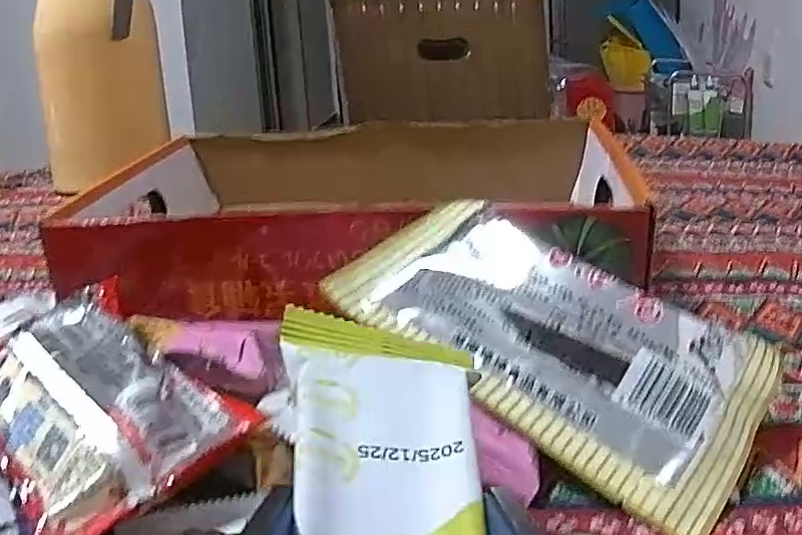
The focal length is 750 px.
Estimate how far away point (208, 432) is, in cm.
25.0
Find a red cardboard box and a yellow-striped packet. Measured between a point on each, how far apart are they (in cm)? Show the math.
Red cardboard box: at (209, 226), depth ≈ 36.4 cm
Yellow-striped packet: at (465, 280), depth ≈ 29.2 cm
Gap across the image ≈ 12.5 cm
Depth gap = 36.4 - 29.2 = 7.2 cm
Straight-line distance = √(gap across the image² + depth gap²) = √(12.5² + 7.2²) = 14.4 cm
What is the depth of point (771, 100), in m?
1.77
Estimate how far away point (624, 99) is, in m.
2.29
